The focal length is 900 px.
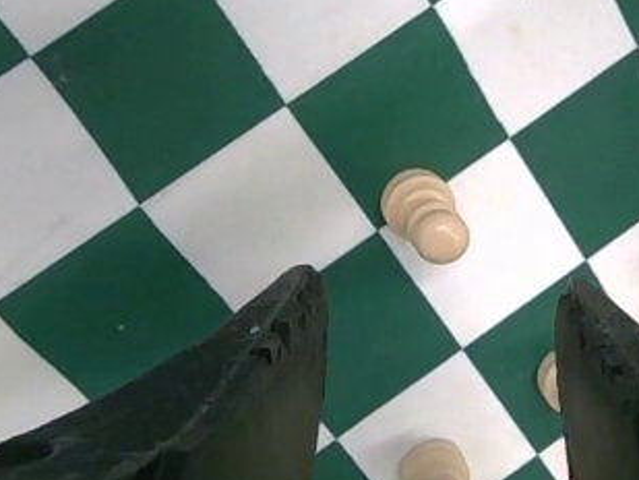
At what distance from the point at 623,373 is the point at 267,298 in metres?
0.055

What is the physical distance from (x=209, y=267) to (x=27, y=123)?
0.048 m

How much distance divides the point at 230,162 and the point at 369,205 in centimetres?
3.2

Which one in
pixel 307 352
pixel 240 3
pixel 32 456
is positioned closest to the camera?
pixel 32 456

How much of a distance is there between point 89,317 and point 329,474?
68 mm

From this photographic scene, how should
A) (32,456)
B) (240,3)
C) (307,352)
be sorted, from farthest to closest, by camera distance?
(240,3), (307,352), (32,456)

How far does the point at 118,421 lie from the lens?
0.294 ft

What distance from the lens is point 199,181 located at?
198mm

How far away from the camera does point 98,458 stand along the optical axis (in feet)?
0.256

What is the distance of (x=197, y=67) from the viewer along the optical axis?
191 mm

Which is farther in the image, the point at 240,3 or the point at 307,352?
the point at 240,3

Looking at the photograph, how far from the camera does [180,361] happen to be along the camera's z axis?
107 mm

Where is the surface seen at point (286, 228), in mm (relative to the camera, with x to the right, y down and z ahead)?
(-7, -3, 202)

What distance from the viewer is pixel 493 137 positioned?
20.0 centimetres

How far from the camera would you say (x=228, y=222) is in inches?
7.91

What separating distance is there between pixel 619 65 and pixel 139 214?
11.2 cm

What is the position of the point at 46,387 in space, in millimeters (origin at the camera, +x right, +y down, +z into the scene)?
(-58, 32, 208)

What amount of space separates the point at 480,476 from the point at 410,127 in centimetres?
9.2

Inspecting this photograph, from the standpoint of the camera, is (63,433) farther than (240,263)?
No

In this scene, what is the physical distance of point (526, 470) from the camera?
0.745 feet

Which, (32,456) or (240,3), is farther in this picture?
(240,3)

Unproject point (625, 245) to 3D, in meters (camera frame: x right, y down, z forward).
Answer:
(0.075, 0.001, 0.211)

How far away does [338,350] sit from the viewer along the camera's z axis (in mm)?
212
